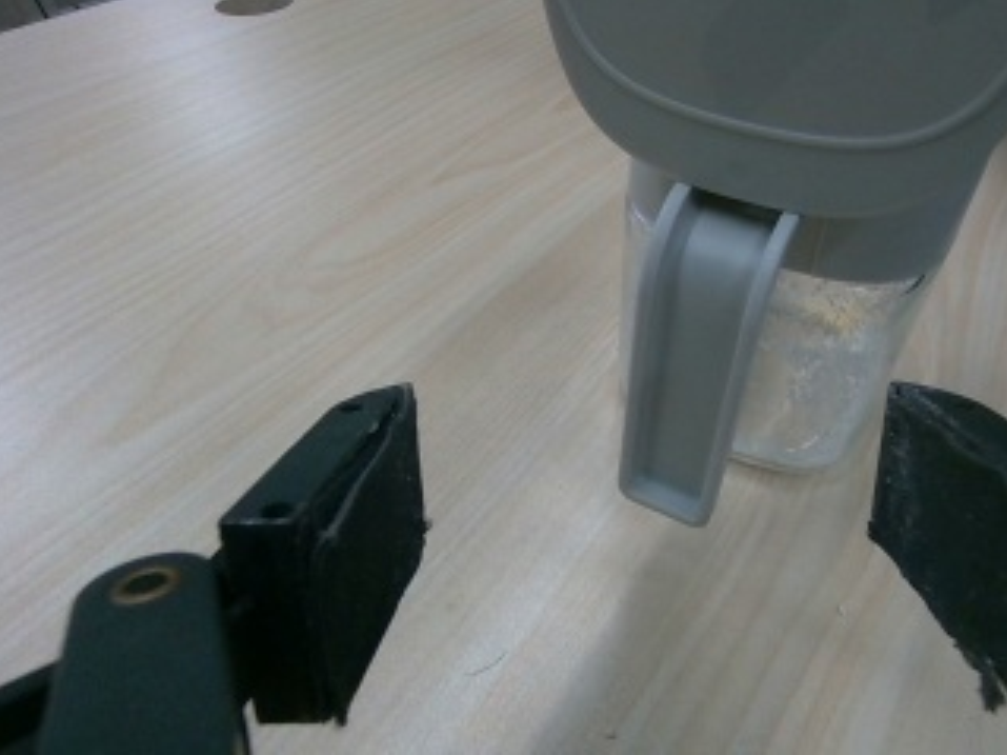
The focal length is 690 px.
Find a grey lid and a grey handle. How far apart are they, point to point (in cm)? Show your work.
Grey lid: at (812, 105), depth ≈ 10.1 cm
Grey handle: at (715, 254), depth ≈ 11.8 cm
Difference across the image ≈ 2.2 cm
Depth difference = 11.8 − 10.1 = 1.7 cm
Total distance = √(difference across the image² + depth difference²) = √(2.2² + 1.7²) = 2.8 cm
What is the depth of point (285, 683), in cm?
6.9
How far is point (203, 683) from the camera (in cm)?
5.3
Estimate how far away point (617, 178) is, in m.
0.29
